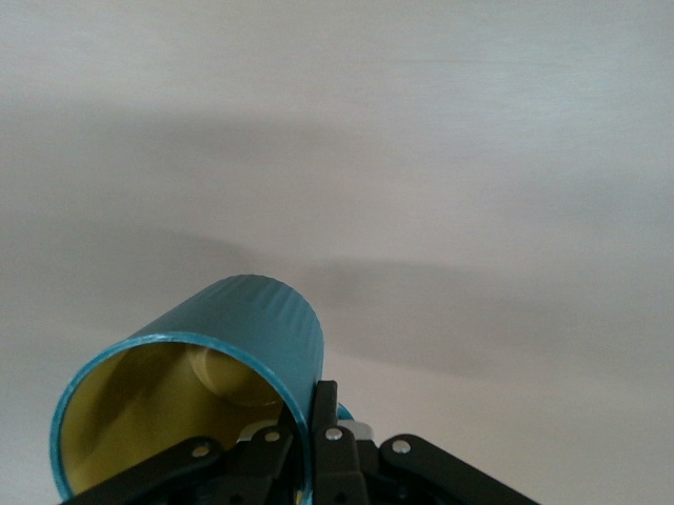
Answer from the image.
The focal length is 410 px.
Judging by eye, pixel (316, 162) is 0.264m from the camera.
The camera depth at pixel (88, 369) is 0.126m.
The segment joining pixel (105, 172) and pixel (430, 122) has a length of 0.216m.
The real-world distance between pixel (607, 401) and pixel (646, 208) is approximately 0.153m.
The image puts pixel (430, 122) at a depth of 0.253m.
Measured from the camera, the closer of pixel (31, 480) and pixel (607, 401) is pixel (607, 401).
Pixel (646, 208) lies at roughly 0.265m from the camera.
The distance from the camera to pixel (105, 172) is 0.271m.
